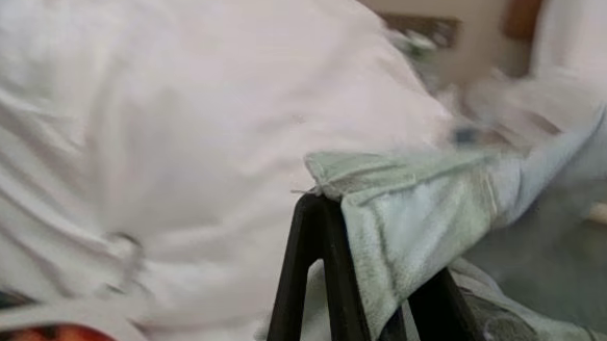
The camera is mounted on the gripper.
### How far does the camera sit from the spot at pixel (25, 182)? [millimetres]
865

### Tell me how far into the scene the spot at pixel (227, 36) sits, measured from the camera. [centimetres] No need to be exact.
99

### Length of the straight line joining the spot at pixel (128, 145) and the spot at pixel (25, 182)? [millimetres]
142

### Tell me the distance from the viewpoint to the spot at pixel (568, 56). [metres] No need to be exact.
1.94

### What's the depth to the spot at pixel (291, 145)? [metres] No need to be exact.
0.97

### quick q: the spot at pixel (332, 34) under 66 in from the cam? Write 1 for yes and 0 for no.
1

